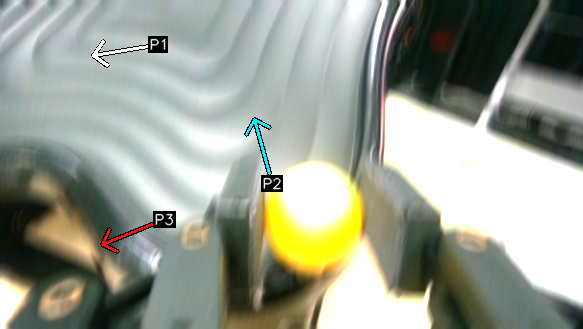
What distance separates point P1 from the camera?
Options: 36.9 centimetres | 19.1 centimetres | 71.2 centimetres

19.1 centimetres

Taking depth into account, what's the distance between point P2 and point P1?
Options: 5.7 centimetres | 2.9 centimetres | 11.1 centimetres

11.1 centimetres

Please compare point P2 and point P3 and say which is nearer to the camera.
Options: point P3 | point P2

point P3

